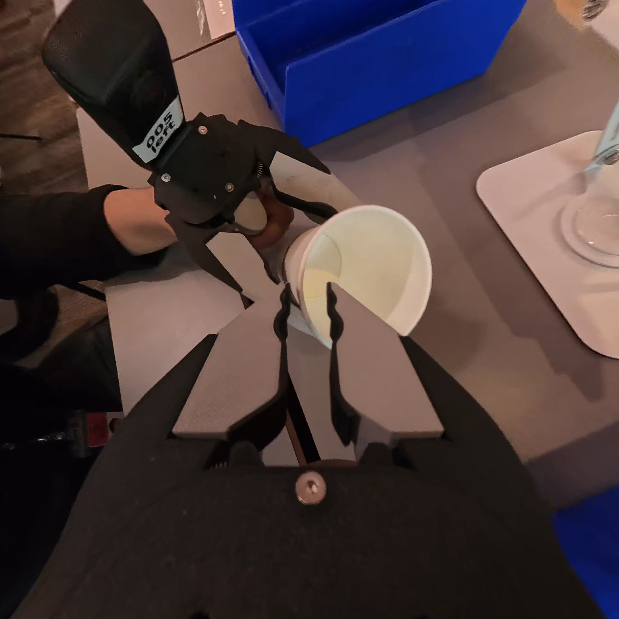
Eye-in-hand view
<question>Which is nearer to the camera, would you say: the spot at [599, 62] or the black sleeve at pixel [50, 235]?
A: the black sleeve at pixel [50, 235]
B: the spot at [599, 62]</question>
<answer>A</answer>
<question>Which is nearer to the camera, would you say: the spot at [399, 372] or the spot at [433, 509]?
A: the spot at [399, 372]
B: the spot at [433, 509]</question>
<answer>B</answer>
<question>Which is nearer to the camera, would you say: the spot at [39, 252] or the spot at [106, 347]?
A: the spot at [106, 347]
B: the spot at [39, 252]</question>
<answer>B</answer>
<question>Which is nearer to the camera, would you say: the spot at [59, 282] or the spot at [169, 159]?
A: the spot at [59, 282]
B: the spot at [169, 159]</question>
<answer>B</answer>
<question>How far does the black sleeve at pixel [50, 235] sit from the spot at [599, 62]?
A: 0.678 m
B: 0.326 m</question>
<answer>A</answer>
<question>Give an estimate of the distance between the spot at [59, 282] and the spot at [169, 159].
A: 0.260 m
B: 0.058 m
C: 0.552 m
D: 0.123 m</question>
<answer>A</answer>
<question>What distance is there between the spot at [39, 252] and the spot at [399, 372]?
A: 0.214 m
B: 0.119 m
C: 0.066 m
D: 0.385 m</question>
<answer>D</answer>
